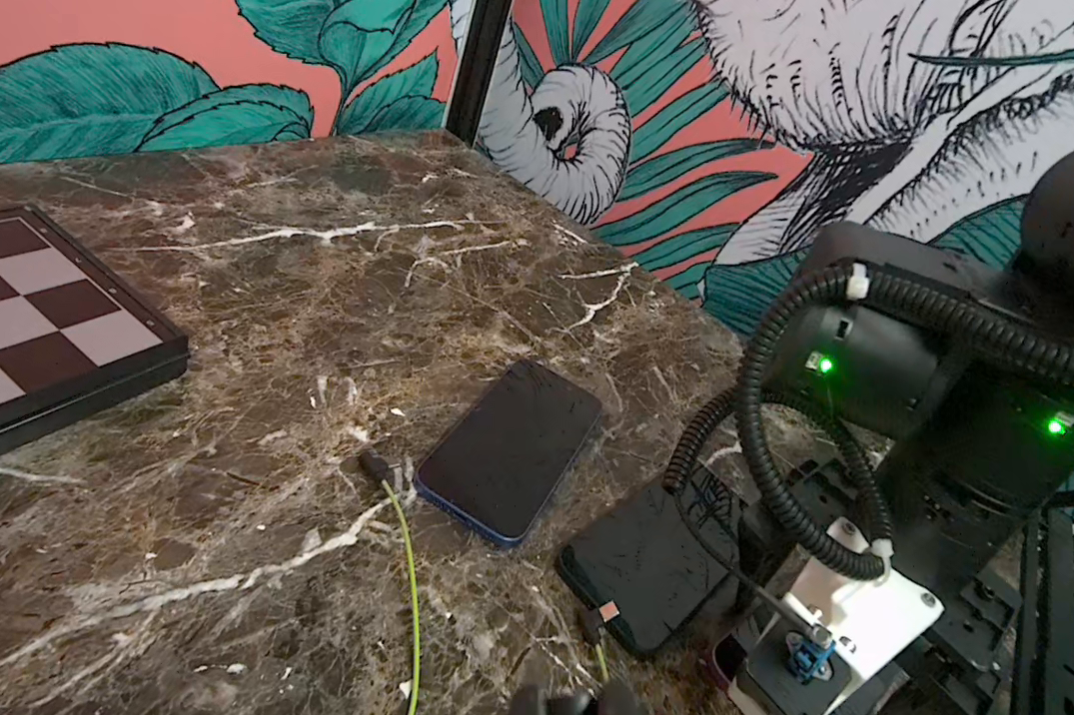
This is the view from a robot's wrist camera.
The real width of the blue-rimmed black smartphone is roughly 7.1 centimetres.
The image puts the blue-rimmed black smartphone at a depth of 39.7 centimetres.
